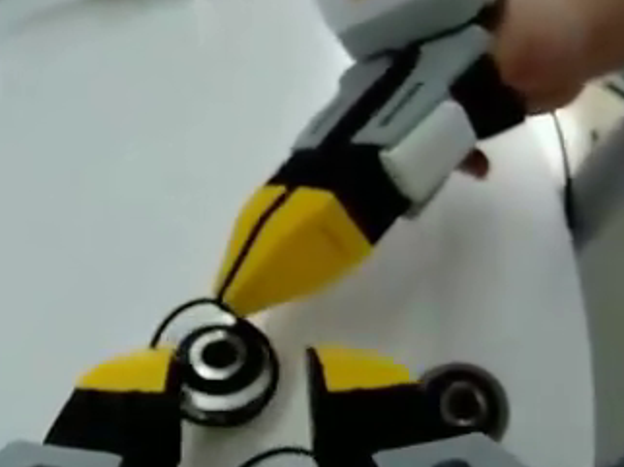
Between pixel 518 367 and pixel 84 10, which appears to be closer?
pixel 518 367

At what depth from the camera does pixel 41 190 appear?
0.716ft

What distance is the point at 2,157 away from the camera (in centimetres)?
23.7

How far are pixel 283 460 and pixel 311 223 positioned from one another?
0.283 ft

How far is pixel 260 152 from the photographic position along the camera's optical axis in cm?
27.0

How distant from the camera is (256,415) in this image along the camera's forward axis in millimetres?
144

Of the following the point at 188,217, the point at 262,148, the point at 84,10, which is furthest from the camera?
the point at 84,10

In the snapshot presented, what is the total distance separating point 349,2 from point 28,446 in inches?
7.18

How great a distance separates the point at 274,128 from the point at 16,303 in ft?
0.68

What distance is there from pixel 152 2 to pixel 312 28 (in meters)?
0.31

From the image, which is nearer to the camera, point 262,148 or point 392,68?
point 392,68

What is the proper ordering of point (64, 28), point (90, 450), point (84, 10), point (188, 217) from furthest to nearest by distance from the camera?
point (84, 10) > point (64, 28) > point (188, 217) > point (90, 450)

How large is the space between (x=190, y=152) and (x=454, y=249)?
0.18m

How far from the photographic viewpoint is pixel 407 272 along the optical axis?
205mm

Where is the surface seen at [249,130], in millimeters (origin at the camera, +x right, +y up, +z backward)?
(-45, 74, -288)

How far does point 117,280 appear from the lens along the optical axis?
7.14 inches

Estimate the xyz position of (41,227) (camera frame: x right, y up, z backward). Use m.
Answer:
(-0.150, -0.002, -0.197)

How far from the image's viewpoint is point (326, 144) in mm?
156

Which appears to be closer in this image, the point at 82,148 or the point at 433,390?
the point at 433,390

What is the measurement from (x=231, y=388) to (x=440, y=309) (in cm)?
10.5

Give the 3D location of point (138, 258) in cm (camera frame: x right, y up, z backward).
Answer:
(-8.5, -1.4, -19.3)

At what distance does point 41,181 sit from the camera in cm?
22.5

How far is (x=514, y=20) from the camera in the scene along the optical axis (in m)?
0.15
